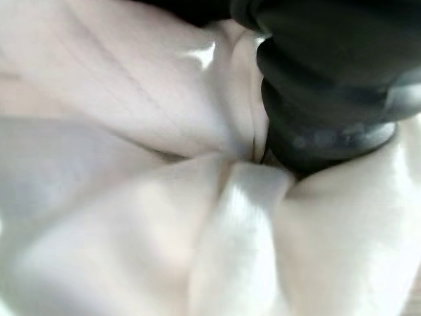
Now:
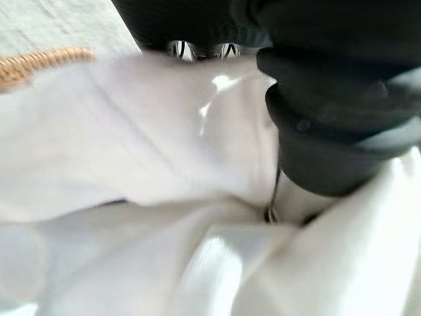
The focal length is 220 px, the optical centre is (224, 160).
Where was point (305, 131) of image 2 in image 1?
moved
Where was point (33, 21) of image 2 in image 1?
out of view
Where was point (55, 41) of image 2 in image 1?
out of view
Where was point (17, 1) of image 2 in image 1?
out of view
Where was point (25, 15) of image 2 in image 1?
out of view
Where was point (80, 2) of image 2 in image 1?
out of view
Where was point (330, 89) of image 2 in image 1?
on the gripper
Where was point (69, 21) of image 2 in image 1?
out of view
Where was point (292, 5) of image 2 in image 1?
on the gripper
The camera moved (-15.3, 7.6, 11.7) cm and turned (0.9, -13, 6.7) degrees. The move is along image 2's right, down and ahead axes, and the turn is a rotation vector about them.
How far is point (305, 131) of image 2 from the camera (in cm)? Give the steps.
Same point in image 1: it moved, so can't triangulate
Depth ≈ 7.6 cm
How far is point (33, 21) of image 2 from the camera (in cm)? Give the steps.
Same point in image 1: out of view, so can't triangulate
Depth ≈ 43.1 cm
